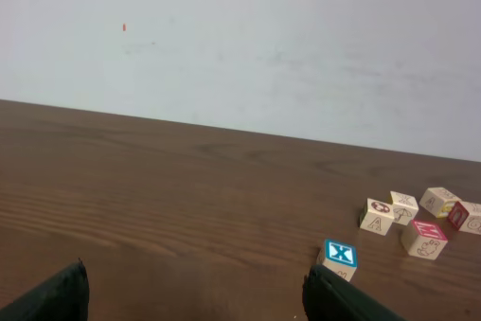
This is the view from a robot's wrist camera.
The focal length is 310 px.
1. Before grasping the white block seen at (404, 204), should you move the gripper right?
yes
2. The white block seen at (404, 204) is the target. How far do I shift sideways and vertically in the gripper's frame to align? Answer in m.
right: 0.261 metres, down: 0.134 metres
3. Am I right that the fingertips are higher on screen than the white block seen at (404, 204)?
no
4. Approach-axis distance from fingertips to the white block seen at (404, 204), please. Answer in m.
approx. 0.256 metres
